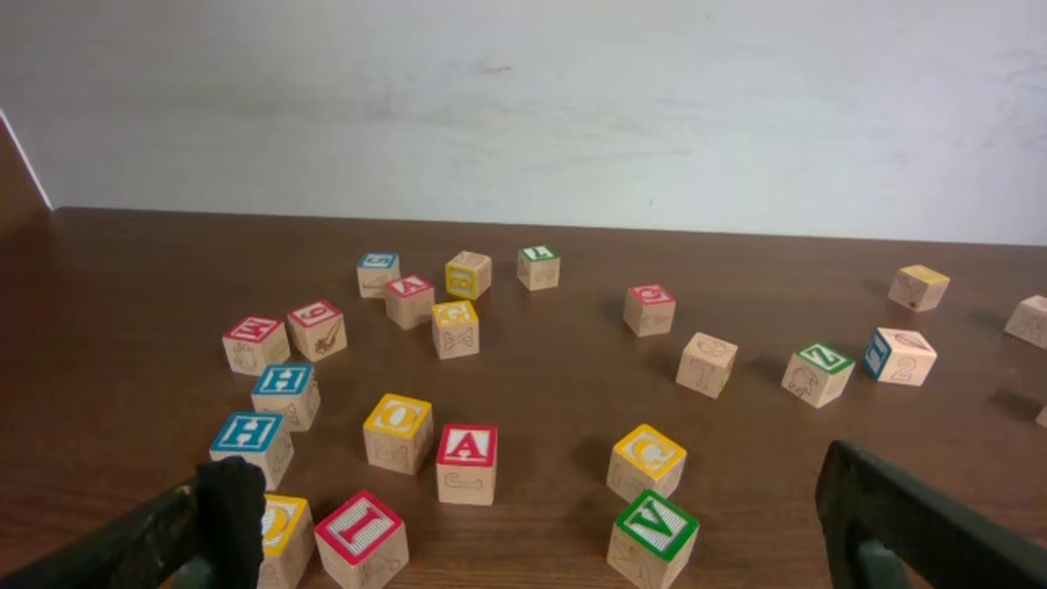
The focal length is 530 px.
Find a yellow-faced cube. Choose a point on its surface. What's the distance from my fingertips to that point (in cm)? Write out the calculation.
Where the fingertips would meet: at (518, 483), depth ~ 9.5 cm
Yellow-faced cube: at (648, 457), depth ~ 28.6 cm
Ahead = object depth - fingertip depth = 28.6 - 9.5 = 19.1 cm
Right of the fingertips ~ 6.8 cm
Down from the fingertips ~ 5.3 cm
Straight-line distance = sqrt(ahead**2 + right**2 + down**2) = sqrt(19.1**2 + 6.8**2 + 5.3**2) = 21.0 cm
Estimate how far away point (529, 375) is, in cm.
39.1
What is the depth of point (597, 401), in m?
0.37
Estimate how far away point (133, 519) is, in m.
0.07
